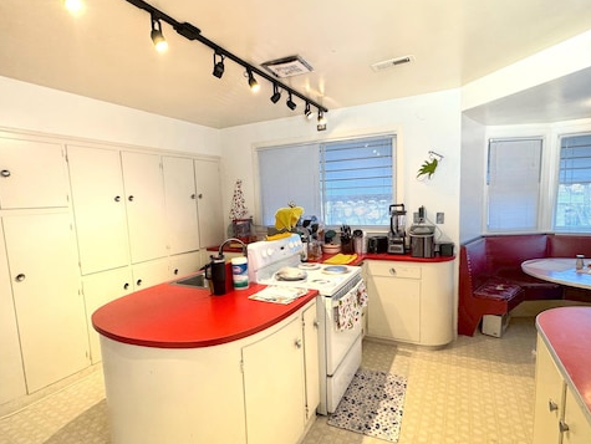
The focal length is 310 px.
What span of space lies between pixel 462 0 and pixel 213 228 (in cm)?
334

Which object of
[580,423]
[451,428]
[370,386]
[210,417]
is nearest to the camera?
[580,423]

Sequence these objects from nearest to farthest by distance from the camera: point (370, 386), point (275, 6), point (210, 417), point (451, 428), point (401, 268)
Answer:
point (210, 417)
point (275, 6)
point (451, 428)
point (370, 386)
point (401, 268)

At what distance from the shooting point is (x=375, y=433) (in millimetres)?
1970

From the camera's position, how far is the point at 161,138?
3437mm

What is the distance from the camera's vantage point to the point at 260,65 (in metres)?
2.34

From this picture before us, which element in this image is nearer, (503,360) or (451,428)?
(451,428)

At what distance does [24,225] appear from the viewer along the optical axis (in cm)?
232

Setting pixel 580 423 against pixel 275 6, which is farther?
pixel 275 6

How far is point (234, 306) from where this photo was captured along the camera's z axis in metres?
1.71

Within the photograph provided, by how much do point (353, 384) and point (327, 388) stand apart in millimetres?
480

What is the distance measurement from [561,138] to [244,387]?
14.4 ft

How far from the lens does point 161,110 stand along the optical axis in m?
3.28

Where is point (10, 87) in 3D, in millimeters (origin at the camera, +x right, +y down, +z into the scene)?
(-2102, -983, 2305)

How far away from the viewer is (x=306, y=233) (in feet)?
10.7

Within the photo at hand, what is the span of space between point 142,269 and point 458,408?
119 inches

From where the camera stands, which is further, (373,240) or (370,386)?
(373,240)

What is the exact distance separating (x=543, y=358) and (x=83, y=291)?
128 inches

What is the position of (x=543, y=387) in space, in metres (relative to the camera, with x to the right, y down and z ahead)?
(1.14, 0.77, 1.46)

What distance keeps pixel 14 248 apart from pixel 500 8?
11.4ft

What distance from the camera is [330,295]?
2023 mm

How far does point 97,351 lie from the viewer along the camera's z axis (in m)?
2.78

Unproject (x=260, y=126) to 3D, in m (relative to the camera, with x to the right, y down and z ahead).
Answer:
(-0.45, -1.20, 4.01)
